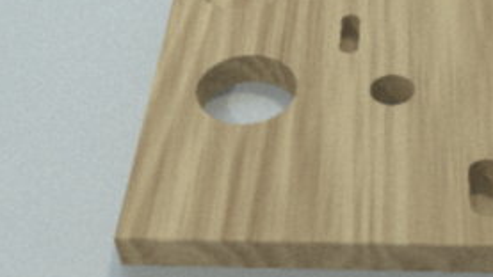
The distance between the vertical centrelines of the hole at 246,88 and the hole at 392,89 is 4 cm.
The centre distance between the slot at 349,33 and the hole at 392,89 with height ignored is 3 cm.
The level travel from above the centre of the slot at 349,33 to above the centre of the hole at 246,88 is 4 cm.
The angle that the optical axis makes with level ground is 45°.
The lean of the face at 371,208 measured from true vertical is 90°.
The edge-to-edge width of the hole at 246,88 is 3 cm.
